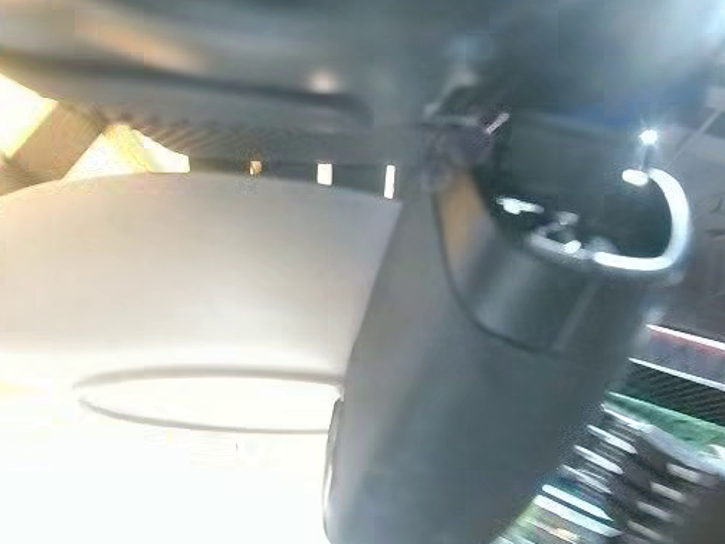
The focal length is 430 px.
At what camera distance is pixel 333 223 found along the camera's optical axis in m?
0.08

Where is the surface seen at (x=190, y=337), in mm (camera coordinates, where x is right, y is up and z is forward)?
(-32, -12, 81)

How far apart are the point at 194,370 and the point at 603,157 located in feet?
0.25

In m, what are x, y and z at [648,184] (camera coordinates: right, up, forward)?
(0.039, 0.012, 0.062)

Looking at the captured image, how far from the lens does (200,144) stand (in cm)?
7.5

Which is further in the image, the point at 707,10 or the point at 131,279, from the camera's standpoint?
the point at 131,279

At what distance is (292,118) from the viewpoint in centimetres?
6.3

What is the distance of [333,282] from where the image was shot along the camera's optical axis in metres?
0.08

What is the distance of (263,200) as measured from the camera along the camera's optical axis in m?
0.08

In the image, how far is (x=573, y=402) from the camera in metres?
0.06

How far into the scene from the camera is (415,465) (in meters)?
0.08

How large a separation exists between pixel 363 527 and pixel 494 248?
6.9cm

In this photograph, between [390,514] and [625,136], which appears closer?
[625,136]

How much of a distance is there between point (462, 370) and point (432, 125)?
35 mm

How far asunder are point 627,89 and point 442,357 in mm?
42

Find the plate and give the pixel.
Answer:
(156, 292)

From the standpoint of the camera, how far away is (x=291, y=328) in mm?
80
